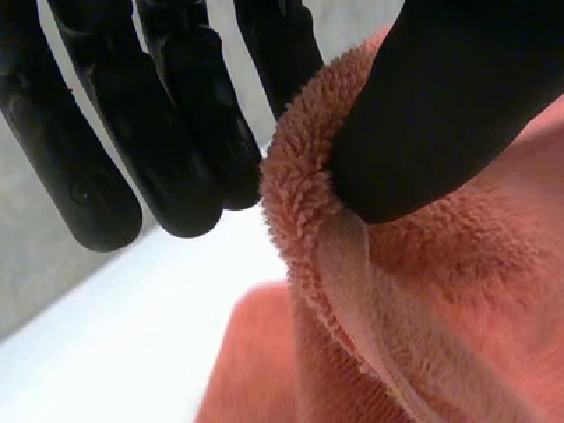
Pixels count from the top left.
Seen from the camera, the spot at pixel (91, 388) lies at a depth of 41 cm.
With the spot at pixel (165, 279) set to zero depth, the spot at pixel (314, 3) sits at 28 cm.
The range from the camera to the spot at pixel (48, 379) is 46 cm.
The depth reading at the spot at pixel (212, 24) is 73 cm.
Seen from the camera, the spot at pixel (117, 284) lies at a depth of 58 cm.
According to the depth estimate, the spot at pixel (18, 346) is 56 cm from the camera.
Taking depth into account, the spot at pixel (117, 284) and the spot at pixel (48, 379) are 14 cm apart.
